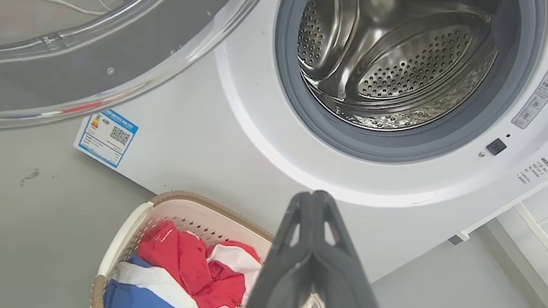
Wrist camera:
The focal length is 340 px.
depth from camera for pixel (204, 190)
Answer:
about 61.3 cm
Find the distance between pixel (87, 194) and the camera.
Answer:
about 60.8 cm
What's the depth of pixel (293, 170) in this frame?
Answer:
about 55.6 cm
Estimate depth: pixel (208, 236).
Answer:
about 56.9 cm
Could you tell me how far apart pixel (269, 109) and pixel (523, 104) really are?
Answer:
about 36.4 cm
How far does the camera sit from pixel (523, 104)?
Answer:
about 42.7 cm
